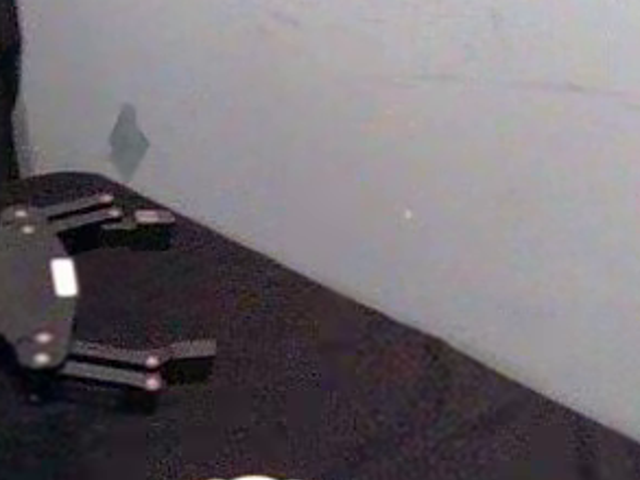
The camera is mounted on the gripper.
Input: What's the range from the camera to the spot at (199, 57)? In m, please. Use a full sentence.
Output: The distance between the lens and the spot at (199, 57) is 0.686 m.
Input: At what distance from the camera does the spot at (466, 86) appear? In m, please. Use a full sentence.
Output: Seen from the camera, the spot at (466, 86) lies at a depth of 0.517 m.
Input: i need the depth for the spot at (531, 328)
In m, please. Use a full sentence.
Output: The spot at (531, 328) appears at a camera distance of 0.523 m.
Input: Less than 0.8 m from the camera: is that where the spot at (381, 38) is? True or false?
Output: true
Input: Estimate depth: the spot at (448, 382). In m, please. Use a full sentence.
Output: From the look of it, the spot at (448, 382) is 0.521 m from the camera.
